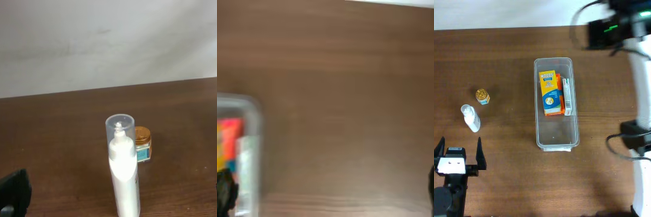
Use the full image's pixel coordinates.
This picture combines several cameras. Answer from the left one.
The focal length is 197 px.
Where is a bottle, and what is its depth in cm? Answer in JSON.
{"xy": [124, 169], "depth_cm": 19.5}
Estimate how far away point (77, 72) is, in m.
0.607
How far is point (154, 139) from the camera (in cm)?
38.5
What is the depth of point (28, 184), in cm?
9.5
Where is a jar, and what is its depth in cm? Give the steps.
Pixel: (143, 143)
Endpoints: (143, 126), (143, 161)
Apparent size = 161 - 126 = 35 px
Actual size: about 5.9 cm
Distance from the camera = focal length * actual size / apparent size = 197 * 5.9 / 35 = 33.2 cm
